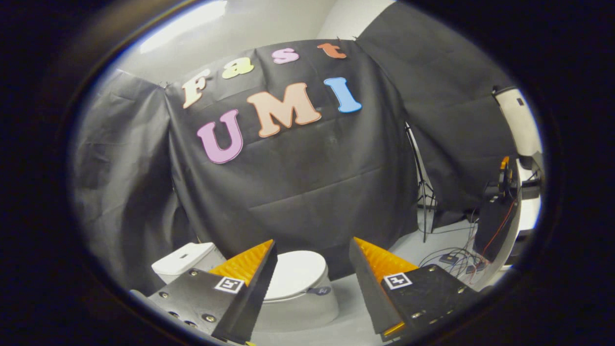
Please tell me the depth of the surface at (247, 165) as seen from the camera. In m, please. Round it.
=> The depth is 0.84 m.
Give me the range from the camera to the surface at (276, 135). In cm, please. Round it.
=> It's roughly 84 cm from the lens.
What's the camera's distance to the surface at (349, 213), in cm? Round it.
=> Maybe 82 cm.
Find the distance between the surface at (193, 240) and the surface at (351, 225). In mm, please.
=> Just about 932 mm.
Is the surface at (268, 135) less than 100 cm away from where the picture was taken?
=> yes
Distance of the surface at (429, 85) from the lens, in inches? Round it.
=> The depth is 26 in.
